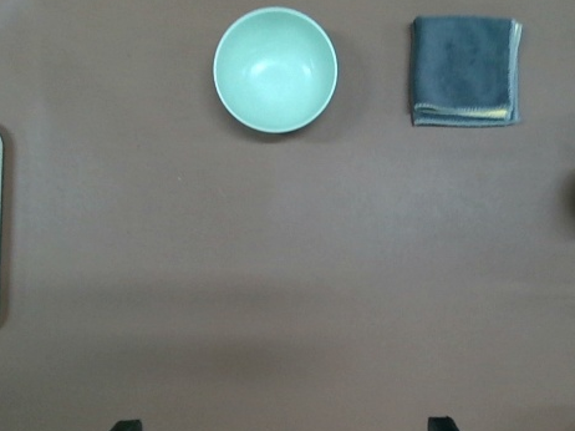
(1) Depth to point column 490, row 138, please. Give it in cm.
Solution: 56.2 cm
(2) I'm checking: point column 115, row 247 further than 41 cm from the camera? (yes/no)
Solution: Yes
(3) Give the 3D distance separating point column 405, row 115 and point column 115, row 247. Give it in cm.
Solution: 38.4 cm
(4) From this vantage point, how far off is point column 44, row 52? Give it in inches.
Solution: 24.3 in
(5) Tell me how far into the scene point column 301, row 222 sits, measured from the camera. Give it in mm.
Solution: 579 mm
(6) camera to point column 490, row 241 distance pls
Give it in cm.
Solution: 55.7 cm
